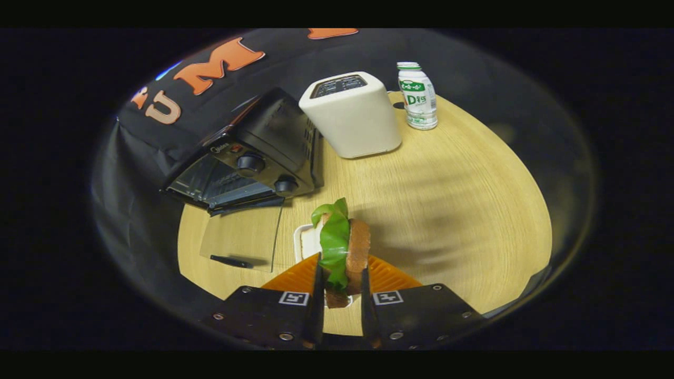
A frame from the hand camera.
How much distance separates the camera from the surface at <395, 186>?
About 24.7 cm

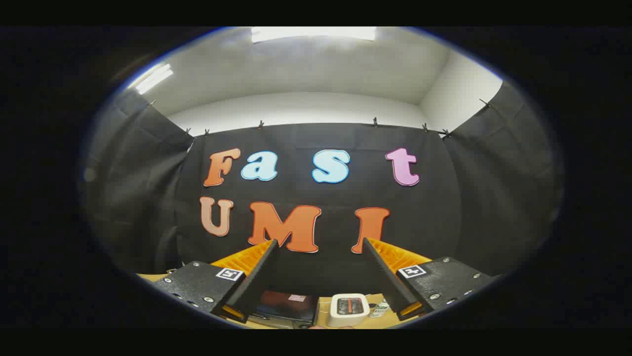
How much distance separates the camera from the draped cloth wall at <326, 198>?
About 79.4 cm

